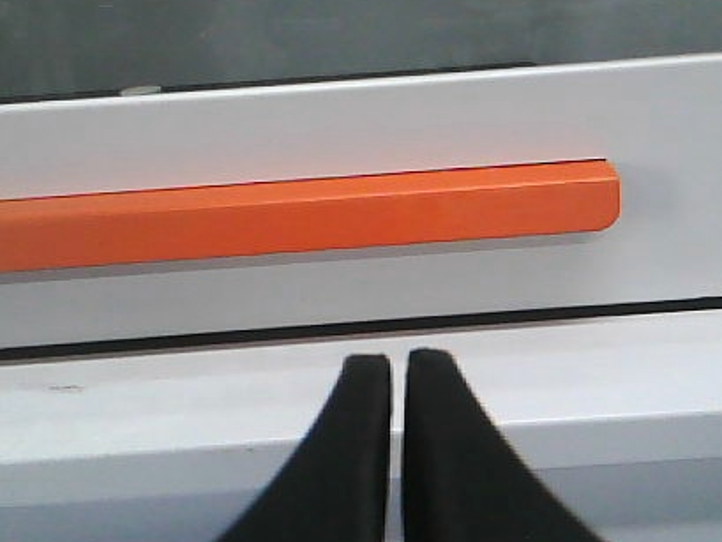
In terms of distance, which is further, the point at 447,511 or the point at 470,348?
the point at 470,348

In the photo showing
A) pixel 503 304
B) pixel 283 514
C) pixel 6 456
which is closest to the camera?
pixel 283 514

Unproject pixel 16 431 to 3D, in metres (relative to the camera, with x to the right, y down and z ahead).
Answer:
(-0.126, 0.059, 0.334)

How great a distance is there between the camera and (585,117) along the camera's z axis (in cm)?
33.9

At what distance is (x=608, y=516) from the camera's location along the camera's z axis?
336mm

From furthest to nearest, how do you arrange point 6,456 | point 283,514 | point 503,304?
1. point 503,304
2. point 6,456
3. point 283,514

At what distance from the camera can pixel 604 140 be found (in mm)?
342

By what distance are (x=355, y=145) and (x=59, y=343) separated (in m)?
0.153

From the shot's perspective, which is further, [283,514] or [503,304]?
[503,304]

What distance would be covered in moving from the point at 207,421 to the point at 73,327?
0.084 metres

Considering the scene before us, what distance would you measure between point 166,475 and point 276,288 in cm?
8.4

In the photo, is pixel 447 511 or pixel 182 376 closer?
pixel 447 511

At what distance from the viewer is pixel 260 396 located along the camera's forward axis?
0.338m

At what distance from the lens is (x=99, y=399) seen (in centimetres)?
34.4

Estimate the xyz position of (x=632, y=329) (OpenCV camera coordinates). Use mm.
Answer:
(113, 24, 360)

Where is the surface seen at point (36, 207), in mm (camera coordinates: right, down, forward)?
(-126, -25, 345)

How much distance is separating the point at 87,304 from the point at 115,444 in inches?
2.69

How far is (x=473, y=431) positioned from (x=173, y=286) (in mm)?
282

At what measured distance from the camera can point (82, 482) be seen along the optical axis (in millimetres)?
329

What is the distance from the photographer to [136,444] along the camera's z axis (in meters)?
0.325

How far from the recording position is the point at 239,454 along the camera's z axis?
0.322 meters

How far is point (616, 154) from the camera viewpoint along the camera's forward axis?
1.130ft

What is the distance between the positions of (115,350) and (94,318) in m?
0.020
